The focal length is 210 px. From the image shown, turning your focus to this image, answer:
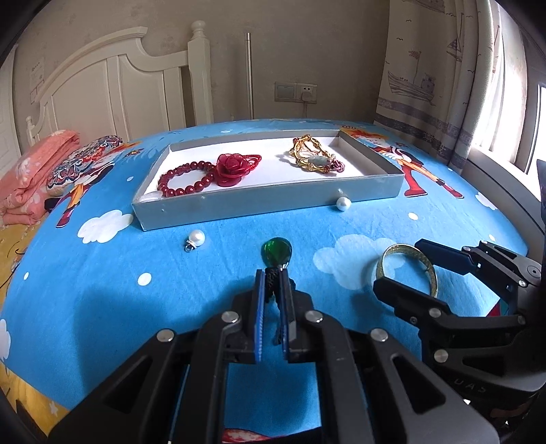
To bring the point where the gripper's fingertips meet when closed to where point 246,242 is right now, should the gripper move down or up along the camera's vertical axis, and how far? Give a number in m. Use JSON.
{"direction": "up", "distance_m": 0.020}

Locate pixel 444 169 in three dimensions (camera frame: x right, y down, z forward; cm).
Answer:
(36.3, -11.6, 32.4)

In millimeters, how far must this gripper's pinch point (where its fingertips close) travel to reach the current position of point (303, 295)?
37

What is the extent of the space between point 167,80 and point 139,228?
2.644 ft

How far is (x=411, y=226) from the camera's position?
0.606ft

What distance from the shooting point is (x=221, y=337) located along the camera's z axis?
6.4 centimetres

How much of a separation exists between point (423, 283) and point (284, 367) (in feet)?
0.406

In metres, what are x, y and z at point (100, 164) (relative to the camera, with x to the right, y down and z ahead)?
(-0.372, -0.131, 0.330)

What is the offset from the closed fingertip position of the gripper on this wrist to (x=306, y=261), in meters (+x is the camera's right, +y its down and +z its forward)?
(0.026, -0.008, 0.025)

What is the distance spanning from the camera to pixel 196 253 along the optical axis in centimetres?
16.1

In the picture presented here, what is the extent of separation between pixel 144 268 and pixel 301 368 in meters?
0.137

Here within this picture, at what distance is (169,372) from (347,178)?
0.655 feet

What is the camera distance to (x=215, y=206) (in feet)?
0.591

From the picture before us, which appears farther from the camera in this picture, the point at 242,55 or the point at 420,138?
the point at 242,55

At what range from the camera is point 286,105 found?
77.5 cm

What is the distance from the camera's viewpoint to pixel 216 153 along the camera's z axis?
298 millimetres

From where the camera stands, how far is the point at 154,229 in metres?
0.181

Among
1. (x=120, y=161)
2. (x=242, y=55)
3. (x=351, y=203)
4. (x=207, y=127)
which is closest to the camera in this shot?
(x=351, y=203)

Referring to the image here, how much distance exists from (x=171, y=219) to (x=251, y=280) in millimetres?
96

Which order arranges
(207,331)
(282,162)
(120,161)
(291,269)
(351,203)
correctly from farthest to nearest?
1. (120,161)
2. (282,162)
3. (351,203)
4. (291,269)
5. (207,331)

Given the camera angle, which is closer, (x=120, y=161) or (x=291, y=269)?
(x=291, y=269)

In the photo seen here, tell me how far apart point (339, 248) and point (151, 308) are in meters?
0.151

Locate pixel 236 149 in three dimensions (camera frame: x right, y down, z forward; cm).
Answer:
(-5.5, -11.5, 30.6)

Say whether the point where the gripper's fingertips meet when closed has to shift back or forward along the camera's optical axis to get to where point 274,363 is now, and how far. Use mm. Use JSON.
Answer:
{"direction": "back", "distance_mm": 32}

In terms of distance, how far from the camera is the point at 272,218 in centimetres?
19.5

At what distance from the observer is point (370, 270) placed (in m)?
0.147

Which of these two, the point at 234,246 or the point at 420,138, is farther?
the point at 420,138
